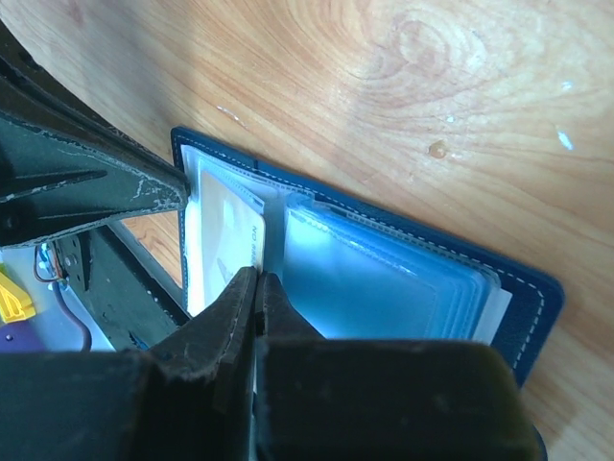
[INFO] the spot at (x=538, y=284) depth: 10.1 cm
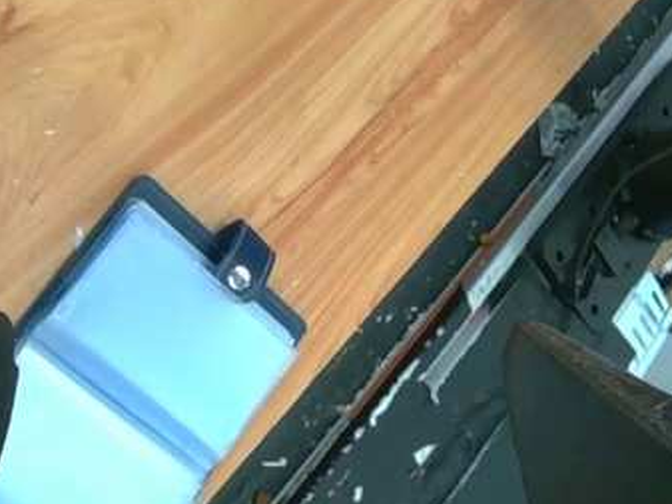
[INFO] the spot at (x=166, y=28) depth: 37.0 cm
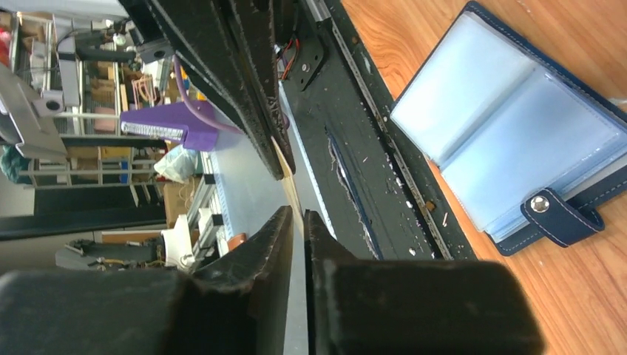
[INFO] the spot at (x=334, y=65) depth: 37.5 cm
